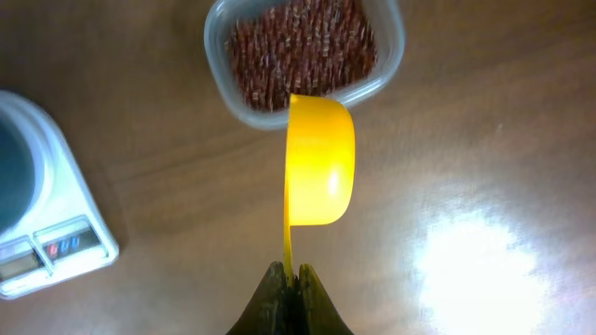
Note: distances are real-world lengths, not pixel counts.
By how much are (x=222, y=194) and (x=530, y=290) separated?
376 millimetres

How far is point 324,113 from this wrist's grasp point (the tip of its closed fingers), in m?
0.071

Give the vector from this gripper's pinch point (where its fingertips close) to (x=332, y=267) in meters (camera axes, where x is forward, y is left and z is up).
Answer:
(0.259, -0.044, -0.083)

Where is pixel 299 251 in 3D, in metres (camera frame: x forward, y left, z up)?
(0.352, -0.005, -0.099)

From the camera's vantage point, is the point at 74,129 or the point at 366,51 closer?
the point at 366,51

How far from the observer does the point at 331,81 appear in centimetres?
28.2

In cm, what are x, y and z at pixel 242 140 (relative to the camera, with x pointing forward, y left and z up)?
(33.8, 5.9, 2.9)

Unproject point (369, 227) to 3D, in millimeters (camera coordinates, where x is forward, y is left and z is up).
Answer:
(346, -85, -69)

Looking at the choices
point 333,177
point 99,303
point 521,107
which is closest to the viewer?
point 333,177

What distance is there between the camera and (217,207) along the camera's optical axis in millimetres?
349

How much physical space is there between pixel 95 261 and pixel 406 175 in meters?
0.369

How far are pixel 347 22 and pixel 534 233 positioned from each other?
31.1 cm

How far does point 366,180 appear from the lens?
339mm

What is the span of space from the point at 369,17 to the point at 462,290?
0.320 meters

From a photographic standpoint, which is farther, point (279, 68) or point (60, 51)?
point (60, 51)

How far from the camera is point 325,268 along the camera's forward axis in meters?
0.354

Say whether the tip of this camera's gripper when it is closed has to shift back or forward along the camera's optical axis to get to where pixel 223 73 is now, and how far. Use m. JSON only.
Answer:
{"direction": "forward", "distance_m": 0.167}

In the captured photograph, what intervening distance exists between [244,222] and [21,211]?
0.217 m

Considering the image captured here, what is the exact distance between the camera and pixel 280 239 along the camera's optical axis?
35.1 centimetres

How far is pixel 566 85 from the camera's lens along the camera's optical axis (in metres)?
0.318

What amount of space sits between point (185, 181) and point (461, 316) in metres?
0.362

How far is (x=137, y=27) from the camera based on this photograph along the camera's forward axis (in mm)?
327

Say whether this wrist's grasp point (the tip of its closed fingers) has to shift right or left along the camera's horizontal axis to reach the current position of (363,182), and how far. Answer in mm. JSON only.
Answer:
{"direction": "right", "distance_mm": 77}

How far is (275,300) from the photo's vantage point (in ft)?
0.224

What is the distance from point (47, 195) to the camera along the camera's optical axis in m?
0.324

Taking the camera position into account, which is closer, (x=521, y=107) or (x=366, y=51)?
(x=366, y=51)

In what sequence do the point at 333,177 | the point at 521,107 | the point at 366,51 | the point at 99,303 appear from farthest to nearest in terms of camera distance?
1. the point at 99,303
2. the point at 521,107
3. the point at 366,51
4. the point at 333,177
